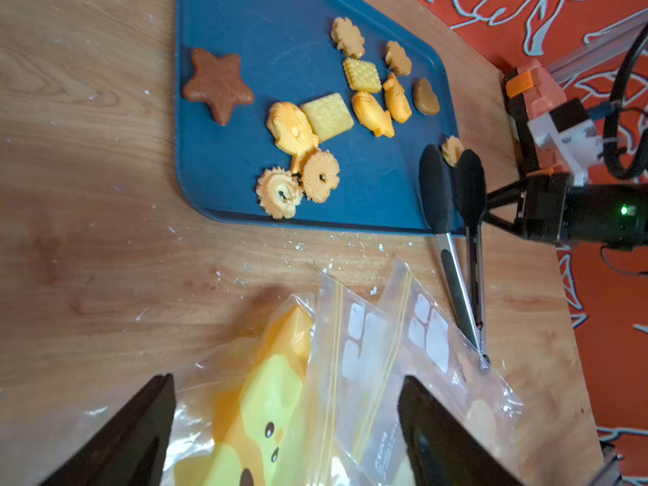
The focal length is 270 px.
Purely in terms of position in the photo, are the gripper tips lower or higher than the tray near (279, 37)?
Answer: Lower.
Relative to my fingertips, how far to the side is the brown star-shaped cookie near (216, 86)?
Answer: 5.1 cm to the left.
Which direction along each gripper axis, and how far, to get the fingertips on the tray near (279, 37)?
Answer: 0.8 cm to the left, 12.7 cm up and 24.6 cm forward.
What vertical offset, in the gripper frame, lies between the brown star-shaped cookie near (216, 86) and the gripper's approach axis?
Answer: 8.9 cm up.
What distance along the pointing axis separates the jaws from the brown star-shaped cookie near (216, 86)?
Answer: 15.7 cm.
